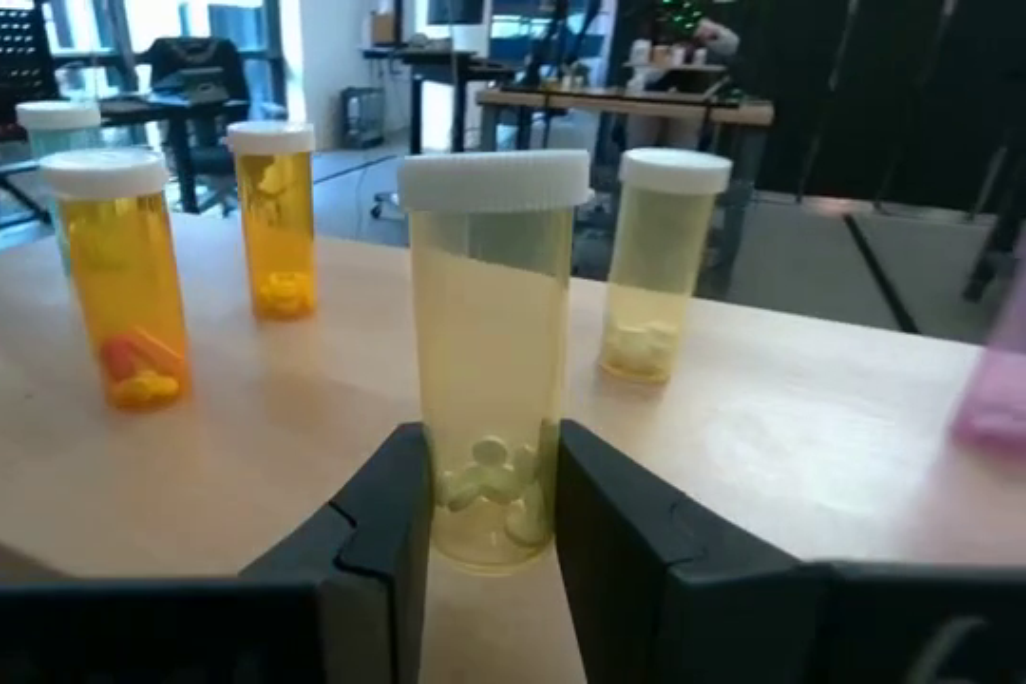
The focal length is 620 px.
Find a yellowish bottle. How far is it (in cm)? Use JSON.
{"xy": [270, 143], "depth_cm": 18.2}
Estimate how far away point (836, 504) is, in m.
0.134
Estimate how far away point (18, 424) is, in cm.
15.1
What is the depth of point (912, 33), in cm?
308.1
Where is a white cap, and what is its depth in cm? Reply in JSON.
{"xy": [477, 181], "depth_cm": 7.7}
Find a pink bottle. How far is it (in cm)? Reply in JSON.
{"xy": [992, 417], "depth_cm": 15.0}
